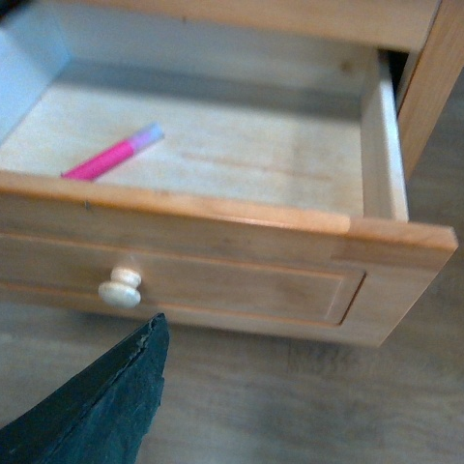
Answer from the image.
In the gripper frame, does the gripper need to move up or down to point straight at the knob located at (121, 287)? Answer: Down
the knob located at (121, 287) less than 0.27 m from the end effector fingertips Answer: Yep
